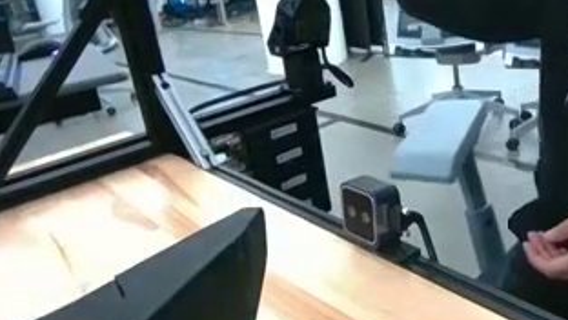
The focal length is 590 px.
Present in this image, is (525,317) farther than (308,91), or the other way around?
(308,91)

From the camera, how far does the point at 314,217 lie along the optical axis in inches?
21.97

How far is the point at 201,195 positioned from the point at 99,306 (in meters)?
0.601

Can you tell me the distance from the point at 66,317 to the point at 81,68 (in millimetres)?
1178

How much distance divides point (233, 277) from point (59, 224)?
0.621 metres

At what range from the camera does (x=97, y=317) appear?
70 mm

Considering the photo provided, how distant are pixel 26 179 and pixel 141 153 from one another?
0.134 meters

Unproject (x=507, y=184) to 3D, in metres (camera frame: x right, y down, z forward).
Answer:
(0.897, 0.101, 2.275)

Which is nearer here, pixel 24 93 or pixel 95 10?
pixel 95 10

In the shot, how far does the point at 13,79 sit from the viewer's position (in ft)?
3.694

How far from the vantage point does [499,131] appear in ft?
9.225

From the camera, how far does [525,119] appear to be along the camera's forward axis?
283.1 cm

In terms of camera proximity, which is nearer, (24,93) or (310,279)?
(310,279)

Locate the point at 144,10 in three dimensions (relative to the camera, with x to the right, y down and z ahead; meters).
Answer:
(-0.173, -0.192, 0.776)

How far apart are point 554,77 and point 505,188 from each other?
1776 mm

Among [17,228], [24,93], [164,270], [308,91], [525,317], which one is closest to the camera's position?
[164,270]

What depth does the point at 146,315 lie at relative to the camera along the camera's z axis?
0.070 m

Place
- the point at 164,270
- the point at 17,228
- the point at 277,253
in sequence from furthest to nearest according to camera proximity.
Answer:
the point at 17,228 > the point at 277,253 > the point at 164,270

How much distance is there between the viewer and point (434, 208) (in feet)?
7.276

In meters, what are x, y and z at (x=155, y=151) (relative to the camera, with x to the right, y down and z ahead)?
(-0.165, -0.012, 0.821)

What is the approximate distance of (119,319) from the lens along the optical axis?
69mm

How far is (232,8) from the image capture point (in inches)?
188.01

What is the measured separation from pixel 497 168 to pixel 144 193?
2.040 m
